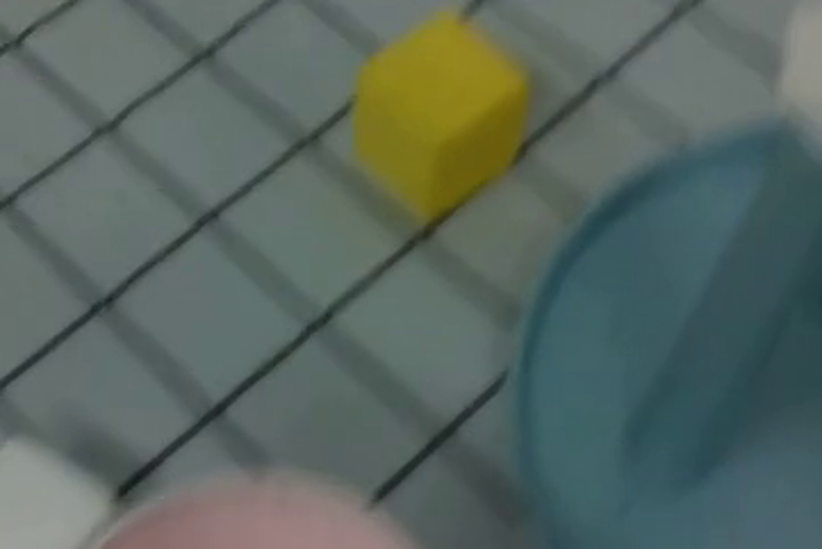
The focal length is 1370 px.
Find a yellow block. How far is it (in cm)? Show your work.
Pixel: (438, 94)
Endpoints: (376, 175), (500, 51)
Span in pixels = sqrt((500 - 376)**2 + (175 - 51)**2) = 175 px
Physical span ~ 5.2 cm
Depth = focal length * physical span / span in pixels = 1370 * 5.2 / 175 = 40.7 cm
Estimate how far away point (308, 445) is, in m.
0.39
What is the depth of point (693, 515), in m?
0.36
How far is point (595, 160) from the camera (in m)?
0.43
